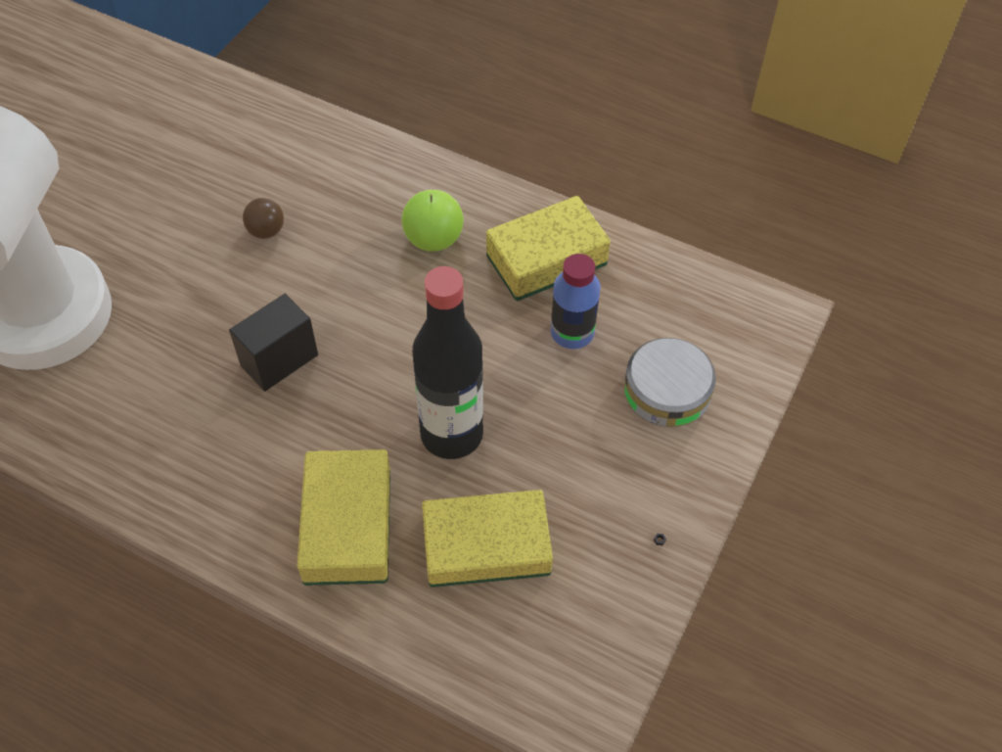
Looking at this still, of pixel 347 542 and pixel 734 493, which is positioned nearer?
pixel 347 542

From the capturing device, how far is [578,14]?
2.594 m

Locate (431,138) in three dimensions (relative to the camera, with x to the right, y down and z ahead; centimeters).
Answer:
(-14.4, -48.8, 237.7)

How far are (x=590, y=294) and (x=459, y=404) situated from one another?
0.589ft

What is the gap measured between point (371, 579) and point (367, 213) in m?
0.429

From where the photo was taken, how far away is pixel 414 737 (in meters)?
1.704

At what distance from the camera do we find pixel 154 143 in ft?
4.273

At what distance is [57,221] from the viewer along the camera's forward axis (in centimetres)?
123.8

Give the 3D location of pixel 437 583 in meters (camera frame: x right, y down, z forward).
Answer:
(-0.055, 0.180, 1.004)

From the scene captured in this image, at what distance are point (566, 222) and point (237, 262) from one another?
34.6 centimetres

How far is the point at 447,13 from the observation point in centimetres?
259.2

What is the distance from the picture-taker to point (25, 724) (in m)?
1.710

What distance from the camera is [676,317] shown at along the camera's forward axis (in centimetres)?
117.5

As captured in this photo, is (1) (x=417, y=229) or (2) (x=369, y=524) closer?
(2) (x=369, y=524)

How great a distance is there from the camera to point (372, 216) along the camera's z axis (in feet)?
4.086

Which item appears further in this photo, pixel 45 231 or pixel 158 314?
pixel 158 314

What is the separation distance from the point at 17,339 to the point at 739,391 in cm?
69.9
